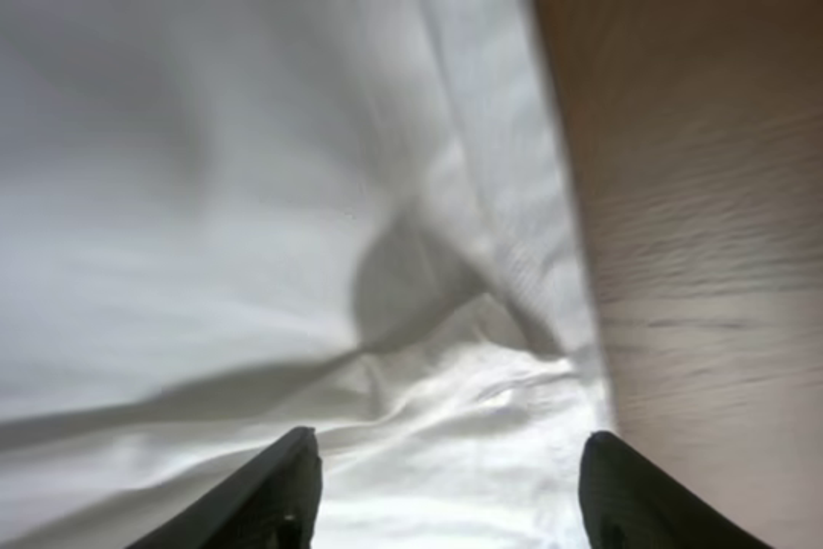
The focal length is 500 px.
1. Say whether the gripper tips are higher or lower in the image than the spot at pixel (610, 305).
Lower.
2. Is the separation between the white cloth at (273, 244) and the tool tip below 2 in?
No.
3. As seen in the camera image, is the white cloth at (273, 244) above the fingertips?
Yes.
